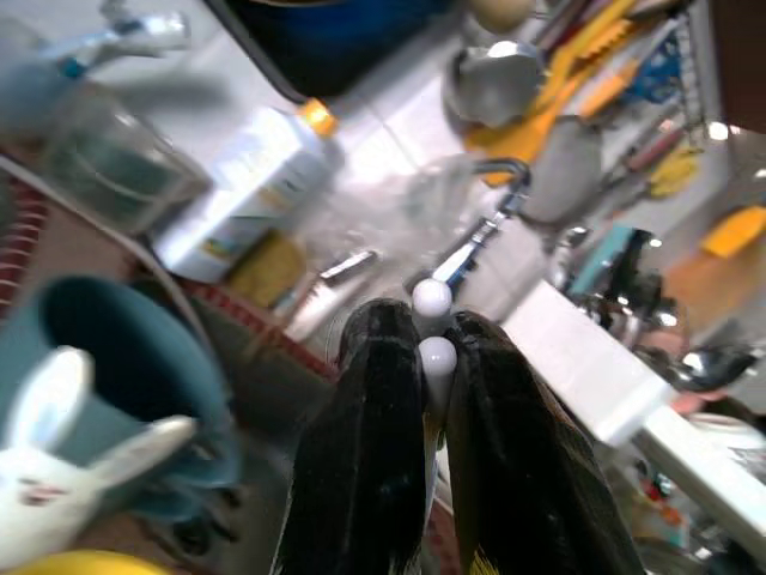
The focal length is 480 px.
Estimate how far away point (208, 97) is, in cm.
50.7
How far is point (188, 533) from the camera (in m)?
0.489
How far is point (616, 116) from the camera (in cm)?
72.0
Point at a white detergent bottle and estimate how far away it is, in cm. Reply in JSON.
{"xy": [275, 162], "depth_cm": 46.8}
